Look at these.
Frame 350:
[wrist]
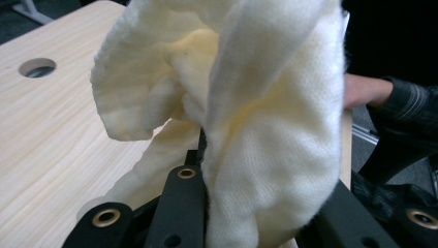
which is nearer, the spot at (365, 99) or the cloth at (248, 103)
The cloth at (248, 103).

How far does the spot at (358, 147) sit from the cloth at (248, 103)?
1541mm.

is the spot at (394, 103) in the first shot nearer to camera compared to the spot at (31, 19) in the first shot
Yes.

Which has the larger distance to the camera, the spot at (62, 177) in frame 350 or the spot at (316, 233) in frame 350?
The spot at (62, 177) in frame 350.

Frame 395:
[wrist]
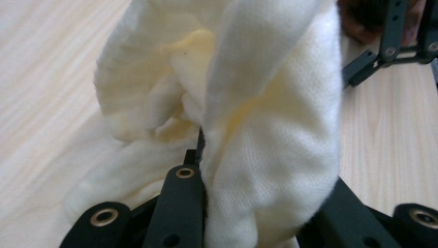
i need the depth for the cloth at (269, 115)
58mm.

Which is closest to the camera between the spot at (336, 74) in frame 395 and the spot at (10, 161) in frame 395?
The spot at (336, 74) in frame 395.

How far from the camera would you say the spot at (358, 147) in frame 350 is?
1348mm.

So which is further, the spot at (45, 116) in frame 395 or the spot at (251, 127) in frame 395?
The spot at (45, 116) in frame 395.

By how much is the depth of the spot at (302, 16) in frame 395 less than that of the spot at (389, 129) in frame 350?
369mm.

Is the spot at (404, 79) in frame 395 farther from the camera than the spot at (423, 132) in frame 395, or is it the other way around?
The spot at (404, 79) in frame 395.

